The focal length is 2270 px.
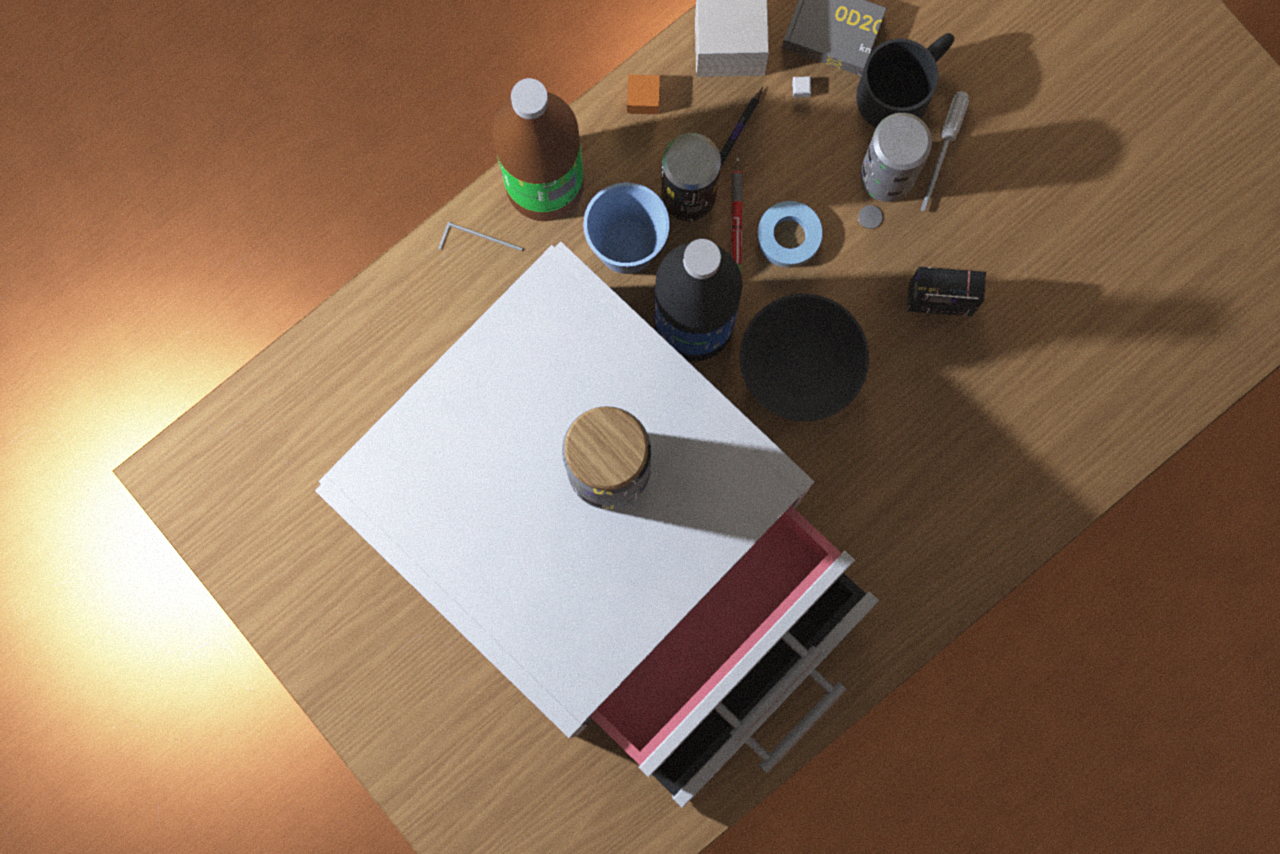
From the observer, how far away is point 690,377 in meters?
1.94

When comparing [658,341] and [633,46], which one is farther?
[633,46]

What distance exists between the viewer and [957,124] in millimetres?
2171

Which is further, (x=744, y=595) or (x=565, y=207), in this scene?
(x=565, y=207)

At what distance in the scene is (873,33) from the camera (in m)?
2.17

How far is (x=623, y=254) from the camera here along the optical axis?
7.103 ft

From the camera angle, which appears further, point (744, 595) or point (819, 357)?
point (819, 357)

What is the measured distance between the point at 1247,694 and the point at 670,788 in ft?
3.71

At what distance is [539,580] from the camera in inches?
75.45

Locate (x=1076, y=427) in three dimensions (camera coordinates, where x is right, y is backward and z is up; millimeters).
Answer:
(414, -2146, 0)

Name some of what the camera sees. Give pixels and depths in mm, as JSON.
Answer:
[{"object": "jar", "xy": [607, 457], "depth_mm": 1780}, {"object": "box", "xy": [946, 291], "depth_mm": 2080}]

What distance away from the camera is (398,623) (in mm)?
2123

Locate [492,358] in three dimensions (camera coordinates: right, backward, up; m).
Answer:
(-0.126, -1.942, 0.059)

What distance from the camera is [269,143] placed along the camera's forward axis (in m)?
2.97

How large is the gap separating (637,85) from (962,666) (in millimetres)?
1040

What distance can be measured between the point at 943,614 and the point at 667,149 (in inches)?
19.89

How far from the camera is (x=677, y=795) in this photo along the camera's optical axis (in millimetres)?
2006

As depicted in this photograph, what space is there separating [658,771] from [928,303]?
0.50 meters
